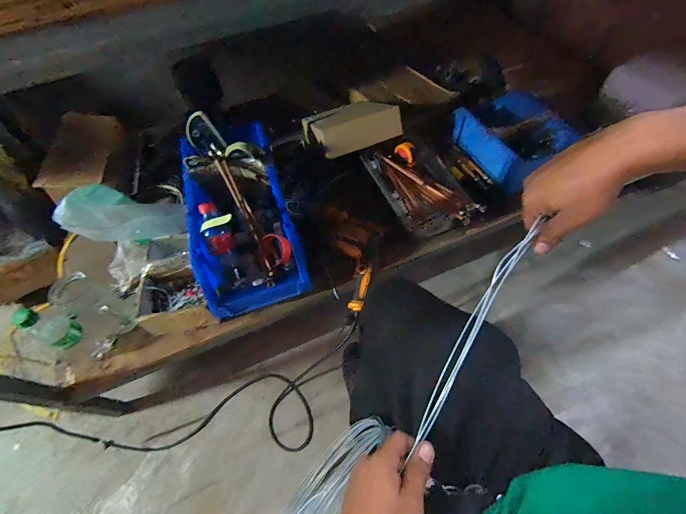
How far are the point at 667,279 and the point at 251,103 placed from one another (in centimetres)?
143.2

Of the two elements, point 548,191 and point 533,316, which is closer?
point 548,191

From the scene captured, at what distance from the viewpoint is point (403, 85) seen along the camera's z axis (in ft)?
3.479

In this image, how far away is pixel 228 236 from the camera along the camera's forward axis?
0.694 metres

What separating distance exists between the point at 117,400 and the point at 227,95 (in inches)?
37.11

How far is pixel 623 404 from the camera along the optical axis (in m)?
0.799

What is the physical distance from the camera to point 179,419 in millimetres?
830

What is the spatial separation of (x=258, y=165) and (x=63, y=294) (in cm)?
48.2

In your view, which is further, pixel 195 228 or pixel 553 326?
pixel 553 326

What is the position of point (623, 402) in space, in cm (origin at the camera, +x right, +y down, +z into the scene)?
(70.1, 36.5, 80.3)

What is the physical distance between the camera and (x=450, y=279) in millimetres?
1038

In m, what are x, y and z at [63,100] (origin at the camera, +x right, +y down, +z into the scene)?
(-0.821, -0.459, 0.942)

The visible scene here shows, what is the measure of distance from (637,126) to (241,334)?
741mm

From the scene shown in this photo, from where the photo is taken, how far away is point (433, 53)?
108.4 cm

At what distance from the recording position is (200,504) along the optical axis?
2.373ft

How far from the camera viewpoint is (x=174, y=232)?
0.776 meters

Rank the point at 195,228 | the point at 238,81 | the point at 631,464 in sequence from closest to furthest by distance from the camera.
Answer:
the point at 195,228 < the point at 631,464 < the point at 238,81

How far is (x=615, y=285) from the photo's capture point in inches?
37.53

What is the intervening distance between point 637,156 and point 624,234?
104.9 centimetres

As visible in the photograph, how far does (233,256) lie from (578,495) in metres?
0.640

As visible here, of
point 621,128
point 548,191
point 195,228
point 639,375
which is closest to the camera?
point 621,128

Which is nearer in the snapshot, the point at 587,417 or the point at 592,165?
the point at 592,165

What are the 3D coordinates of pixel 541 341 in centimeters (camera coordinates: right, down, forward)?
(54.6, 23.2, 88.3)
